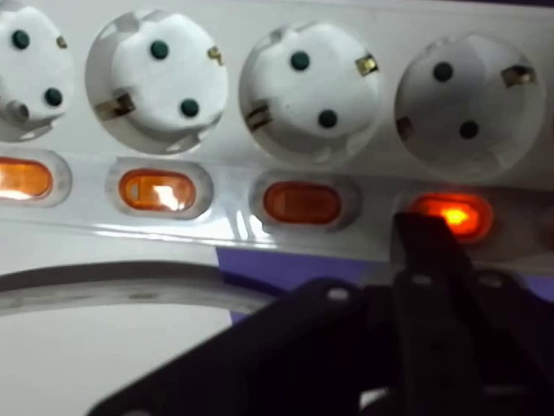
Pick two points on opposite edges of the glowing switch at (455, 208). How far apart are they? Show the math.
Physical size ≈ 2.0 cm
Edge pixels: (428, 193), (490, 229)
Size in the image = √((490 − 428)² + (229 − 193)²) = 72 px
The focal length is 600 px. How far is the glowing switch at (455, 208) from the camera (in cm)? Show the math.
Distance from the camera = focal length × physical size / size in the image = 600 × 2.0 / 72 = 16.7 cm
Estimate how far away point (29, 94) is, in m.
0.18
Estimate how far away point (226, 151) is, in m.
0.17
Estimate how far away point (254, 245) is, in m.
0.18
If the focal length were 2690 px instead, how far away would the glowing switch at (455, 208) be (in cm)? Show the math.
Distance from the camera = focal length × physical size / size in the image = 2690 × 2.0 / 72 = 74.7 cm
